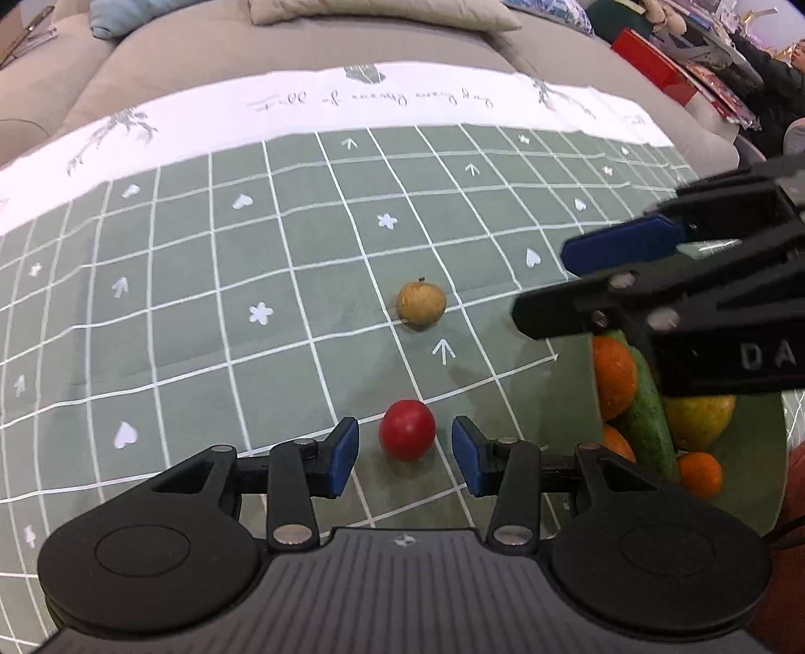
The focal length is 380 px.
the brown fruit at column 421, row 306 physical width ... 27 mm
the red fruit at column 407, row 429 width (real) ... 26 mm
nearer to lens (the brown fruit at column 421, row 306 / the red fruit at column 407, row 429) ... the red fruit
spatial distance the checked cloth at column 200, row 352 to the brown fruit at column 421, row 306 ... 124 mm
